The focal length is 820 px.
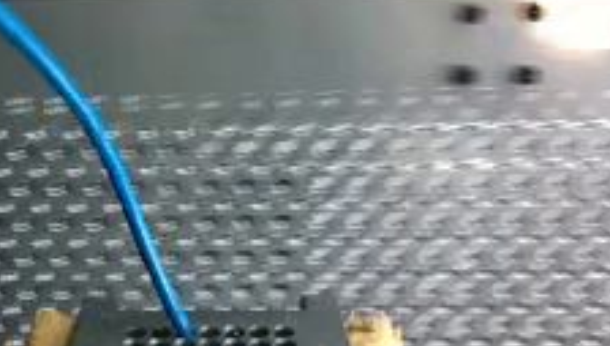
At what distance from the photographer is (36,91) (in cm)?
41.3

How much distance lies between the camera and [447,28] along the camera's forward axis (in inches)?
16.55

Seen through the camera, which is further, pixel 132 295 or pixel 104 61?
pixel 132 295

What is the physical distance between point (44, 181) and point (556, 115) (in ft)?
0.87

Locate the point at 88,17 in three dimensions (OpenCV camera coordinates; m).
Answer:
(-0.108, -0.078, 0.406)

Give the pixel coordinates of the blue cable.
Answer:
(99, 132)

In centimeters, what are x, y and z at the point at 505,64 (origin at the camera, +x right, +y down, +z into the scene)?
(9.8, -5.3, 42.7)

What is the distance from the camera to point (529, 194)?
0.45m

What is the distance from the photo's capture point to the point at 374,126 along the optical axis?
0.43 meters

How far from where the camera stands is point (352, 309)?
1.498ft

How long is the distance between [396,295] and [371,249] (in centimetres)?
3.1

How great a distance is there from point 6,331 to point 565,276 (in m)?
0.31

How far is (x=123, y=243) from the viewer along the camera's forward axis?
1.435 ft

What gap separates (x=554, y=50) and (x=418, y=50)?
66 mm

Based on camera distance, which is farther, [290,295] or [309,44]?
[290,295]

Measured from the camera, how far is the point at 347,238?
0.44m

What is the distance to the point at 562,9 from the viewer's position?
16.62 inches
